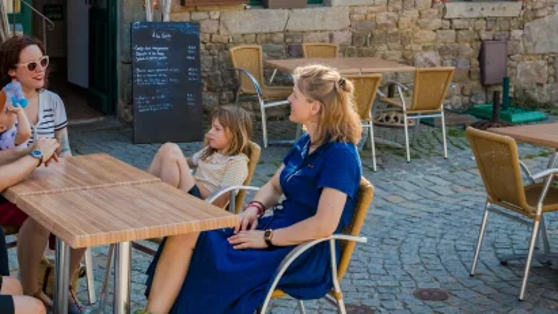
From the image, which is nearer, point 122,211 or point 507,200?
point 122,211

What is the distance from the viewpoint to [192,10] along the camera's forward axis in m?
10.9

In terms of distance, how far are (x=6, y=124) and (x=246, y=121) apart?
1.12 m

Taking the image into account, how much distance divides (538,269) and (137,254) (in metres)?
2.28

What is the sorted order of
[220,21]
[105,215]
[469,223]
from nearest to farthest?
[105,215] < [469,223] < [220,21]

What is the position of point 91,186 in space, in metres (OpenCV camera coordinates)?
(-0.76, 0.12, 4.87)

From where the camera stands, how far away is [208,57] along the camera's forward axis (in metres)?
11.0

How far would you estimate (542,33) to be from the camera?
42.2ft

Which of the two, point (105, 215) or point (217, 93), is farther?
point (217, 93)

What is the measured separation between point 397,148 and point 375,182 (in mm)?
1309

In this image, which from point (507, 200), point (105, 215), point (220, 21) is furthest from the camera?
point (220, 21)

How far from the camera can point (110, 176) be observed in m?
5.14

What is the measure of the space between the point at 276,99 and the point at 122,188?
21.2ft

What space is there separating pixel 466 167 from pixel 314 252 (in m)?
5.07

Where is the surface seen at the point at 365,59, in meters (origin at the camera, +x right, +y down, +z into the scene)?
(0.78, -0.88, 10.85)

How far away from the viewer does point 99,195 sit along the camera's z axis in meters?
4.74

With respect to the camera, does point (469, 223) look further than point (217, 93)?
No

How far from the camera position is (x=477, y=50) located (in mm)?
12520

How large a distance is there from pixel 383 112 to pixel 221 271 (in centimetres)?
626

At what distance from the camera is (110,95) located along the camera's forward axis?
11.1 metres

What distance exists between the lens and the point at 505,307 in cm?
608

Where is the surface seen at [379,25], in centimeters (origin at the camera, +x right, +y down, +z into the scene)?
(98, -129, 1186)

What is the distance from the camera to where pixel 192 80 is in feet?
34.4
